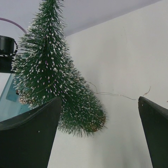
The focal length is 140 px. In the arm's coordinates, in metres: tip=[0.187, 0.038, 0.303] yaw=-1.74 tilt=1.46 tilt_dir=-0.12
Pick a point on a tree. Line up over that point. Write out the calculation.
Tree: at (53, 80)
Going straight down, the gripper lands at: (139, 142)
Error right in the image ≈ -0.052 m
Error up in the image ≈ 0.027 m
Image right, in the arm's axes = (cos(yaw), sin(yaw)) = (cos(-1.74), sin(-1.74)) = (-0.168, -0.986)
Image up, in the arm's axes = (-sin(yaw), cos(yaw)) = (0.986, -0.168)
Move = error right × image right + error up × image up = -0.052 × (-0.168, -0.986) + 0.027 × (0.986, -0.168) = (0.035, 0.047) m
Goal = tip + move = (0.187, 0.038) + (0.035, 0.047) = (0.222, 0.085) m
Length of the move = √(0.035² + 0.047²) = 0.059 m
Lined up to begin with (within 0.02 m)? 0.059 ≥ 0.02, so no
